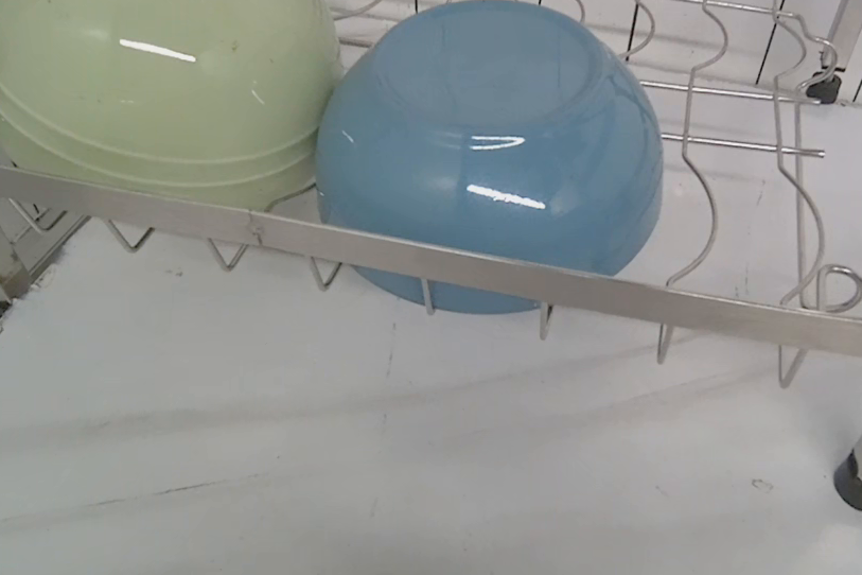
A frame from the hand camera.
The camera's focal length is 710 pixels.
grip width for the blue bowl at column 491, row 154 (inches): 4
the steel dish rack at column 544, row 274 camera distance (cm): 18
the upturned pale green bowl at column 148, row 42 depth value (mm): 184
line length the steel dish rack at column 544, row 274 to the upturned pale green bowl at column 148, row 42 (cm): 12
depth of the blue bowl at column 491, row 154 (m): 0.18
